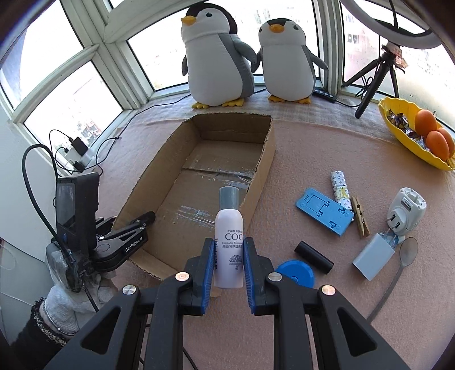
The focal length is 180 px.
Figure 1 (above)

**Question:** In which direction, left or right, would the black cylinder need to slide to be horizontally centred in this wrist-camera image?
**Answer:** Left

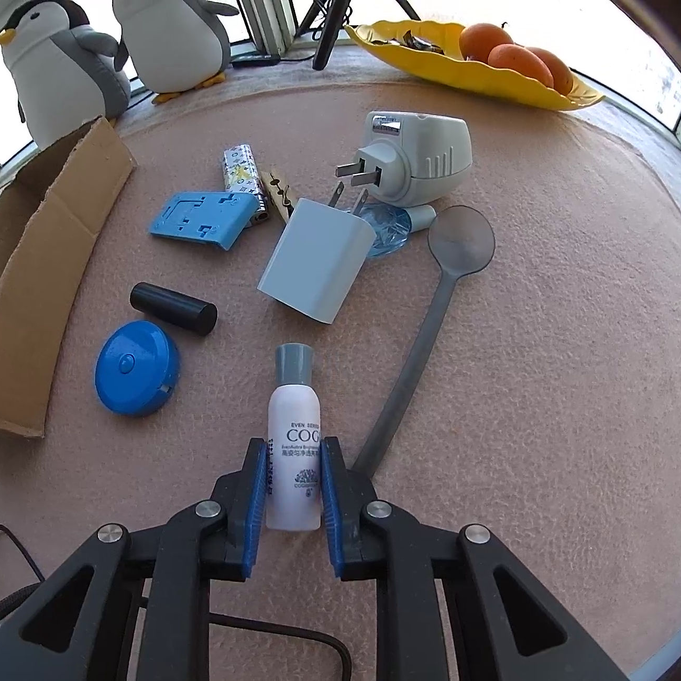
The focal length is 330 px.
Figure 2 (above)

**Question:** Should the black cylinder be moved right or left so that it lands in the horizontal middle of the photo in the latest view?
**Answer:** Right

